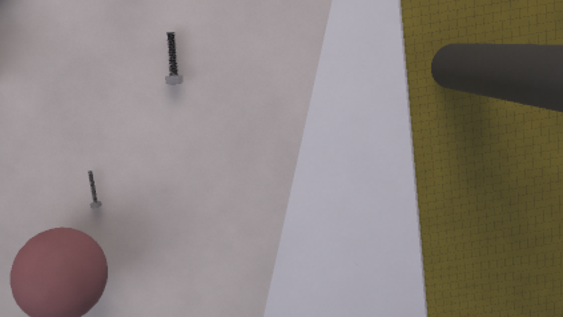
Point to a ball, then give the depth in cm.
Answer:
(59, 275), 26.7 cm

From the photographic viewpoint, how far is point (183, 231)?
326 millimetres

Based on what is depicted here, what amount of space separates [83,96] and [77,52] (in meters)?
0.027

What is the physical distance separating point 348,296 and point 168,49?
0.206 metres

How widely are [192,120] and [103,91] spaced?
0.058m

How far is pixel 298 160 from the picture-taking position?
326 mm

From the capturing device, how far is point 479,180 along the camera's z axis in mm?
1092

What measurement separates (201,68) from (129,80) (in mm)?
45

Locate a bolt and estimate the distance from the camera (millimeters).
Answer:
[172,61], 293 millimeters

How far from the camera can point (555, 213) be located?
113.3 centimetres

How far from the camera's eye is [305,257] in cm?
34.2

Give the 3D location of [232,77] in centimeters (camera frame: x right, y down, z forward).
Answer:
(-3.1, -5.0, 30.7)

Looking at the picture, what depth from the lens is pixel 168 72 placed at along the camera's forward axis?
30.1cm

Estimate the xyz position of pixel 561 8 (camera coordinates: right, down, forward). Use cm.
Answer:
(54.1, -29.3, 102.8)

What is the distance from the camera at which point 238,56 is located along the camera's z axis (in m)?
0.305

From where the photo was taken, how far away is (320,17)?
0.306m
